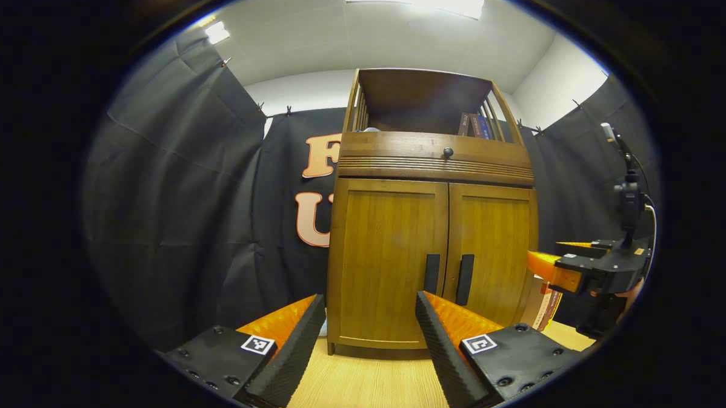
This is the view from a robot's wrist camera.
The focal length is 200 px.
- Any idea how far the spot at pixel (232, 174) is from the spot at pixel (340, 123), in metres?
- 0.723 metres
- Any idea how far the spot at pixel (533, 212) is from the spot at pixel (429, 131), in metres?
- 0.686 metres
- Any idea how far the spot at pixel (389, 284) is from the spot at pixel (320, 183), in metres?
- 0.752 metres
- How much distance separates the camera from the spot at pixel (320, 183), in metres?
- 1.025 metres
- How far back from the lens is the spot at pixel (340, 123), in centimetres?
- 111.4 centimetres
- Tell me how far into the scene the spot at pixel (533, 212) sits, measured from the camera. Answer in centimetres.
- 38.1 centimetres
